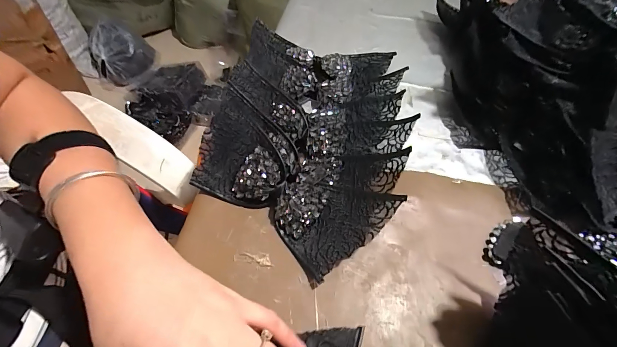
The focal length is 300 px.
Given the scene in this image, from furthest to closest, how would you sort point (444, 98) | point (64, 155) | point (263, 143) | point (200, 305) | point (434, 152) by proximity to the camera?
1. point (444, 98)
2. point (434, 152)
3. point (263, 143)
4. point (64, 155)
5. point (200, 305)

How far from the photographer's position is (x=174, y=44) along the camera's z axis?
1.578 m

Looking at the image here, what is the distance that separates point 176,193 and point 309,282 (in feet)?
0.678

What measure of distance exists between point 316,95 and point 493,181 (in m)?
0.231

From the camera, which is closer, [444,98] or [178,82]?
[444,98]

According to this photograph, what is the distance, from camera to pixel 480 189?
334 millimetres

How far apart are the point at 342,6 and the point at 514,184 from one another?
0.396m

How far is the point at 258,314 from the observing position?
0.218 meters

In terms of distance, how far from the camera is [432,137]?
1.218 feet

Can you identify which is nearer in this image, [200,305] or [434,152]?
[200,305]

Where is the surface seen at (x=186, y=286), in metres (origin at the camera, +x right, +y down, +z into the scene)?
(-0.081, 0.075, 0.200)

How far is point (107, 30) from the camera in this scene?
1233 millimetres

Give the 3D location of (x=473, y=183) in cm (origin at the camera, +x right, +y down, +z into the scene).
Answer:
(18.4, 1.1, 33.8)

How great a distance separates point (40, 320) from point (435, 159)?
0.428m

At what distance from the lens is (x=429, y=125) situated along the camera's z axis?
382 millimetres

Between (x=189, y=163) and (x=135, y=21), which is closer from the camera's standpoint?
(x=189, y=163)

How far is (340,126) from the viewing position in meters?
0.333

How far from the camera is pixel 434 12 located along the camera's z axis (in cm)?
52.6

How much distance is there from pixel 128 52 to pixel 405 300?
1.442m

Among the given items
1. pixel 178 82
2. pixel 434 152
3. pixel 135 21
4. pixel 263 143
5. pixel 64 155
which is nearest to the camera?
pixel 64 155

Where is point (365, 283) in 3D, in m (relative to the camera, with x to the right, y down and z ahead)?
(0.050, 0.097, 0.267)

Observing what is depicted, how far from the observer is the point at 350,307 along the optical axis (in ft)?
0.843

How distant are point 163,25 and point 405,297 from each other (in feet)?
5.716
